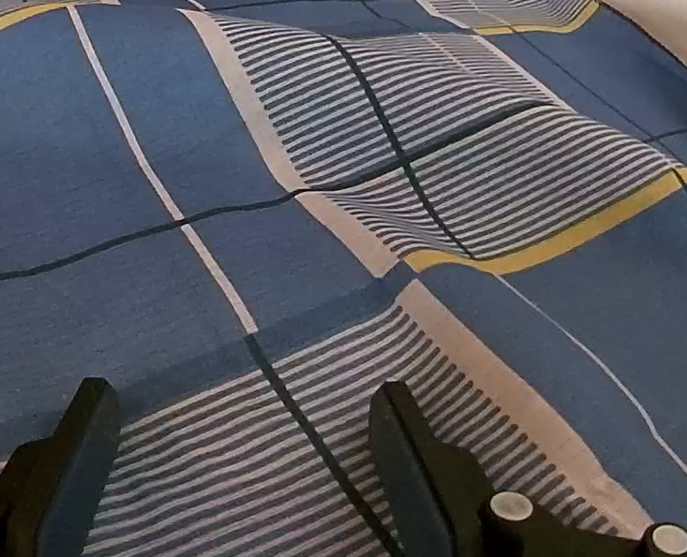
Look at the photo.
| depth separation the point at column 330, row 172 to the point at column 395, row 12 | 4 inches |
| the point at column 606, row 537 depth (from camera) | 3 inches |
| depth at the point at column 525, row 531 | 3 inches |
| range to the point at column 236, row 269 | 6 inches |
